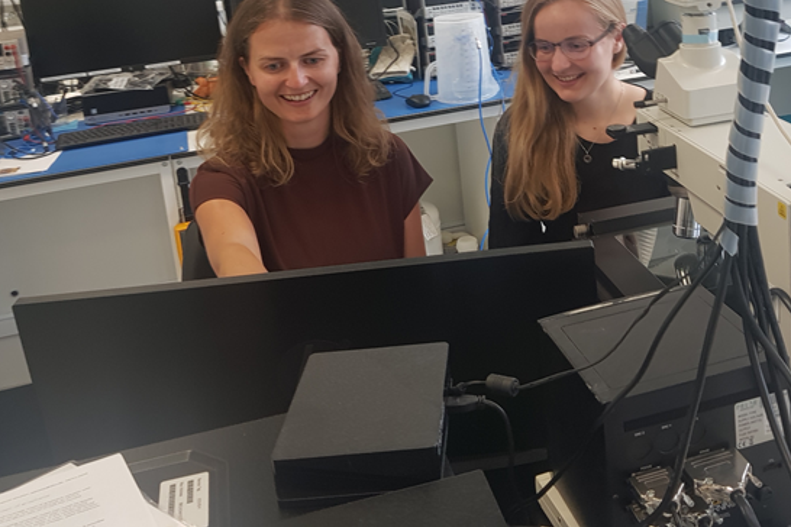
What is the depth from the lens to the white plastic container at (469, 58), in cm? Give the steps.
Edge pixels: (465, 12), (465, 104)
Physical size parallel to the image plane ≈ 31.2 cm
Apparent size = 104 − 12 = 92 px
Focal length ≈ 890 px
Distance = focal length × physical size / apparent size = 890 × 31.2 / 92 = 301.8 cm
